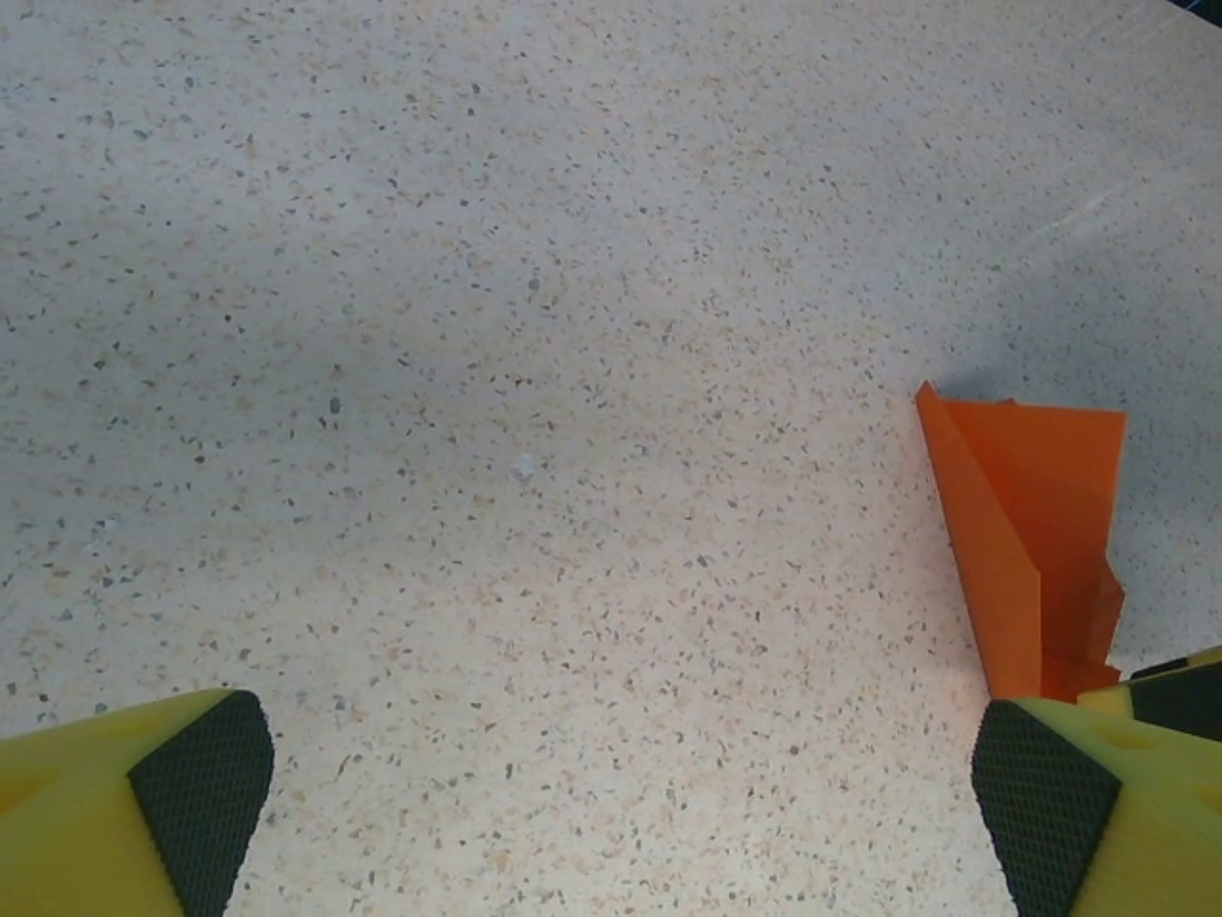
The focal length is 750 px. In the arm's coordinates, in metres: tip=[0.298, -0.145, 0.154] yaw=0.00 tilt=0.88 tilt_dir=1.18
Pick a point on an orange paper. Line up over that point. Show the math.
Orange paper: at (1024, 476)
Spot straight below the gripper: (418, 714)
Gap right in the picture ≈ 0.248 m
Gap up in the picture ≈ 0.097 m
Picture right, in the arm's axes = (cos(yaw), sin(yaw)) = (cos(0.00), sin(0.00)) = (1.000, 0.000)
Picture up, in the arm's axes = (-sin(yaw), cos(yaw)) = (0.000, 1.000)
Move = gap right × picture right + gap up × picture up = 0.248 × (1.000, 0.000) + 0.097 × (0.000, 1.000) = (0.248, 0.097) m
Goal = tip + move = (0.298, -0.145) + (0.248, 0.097) = (0.546, -0.048) m
Distance to move = √(0.248² + 0.097²) = 0.266 m
Lined up before the move (within 0.02 m)? 0.266 ≥ 0.02, so no
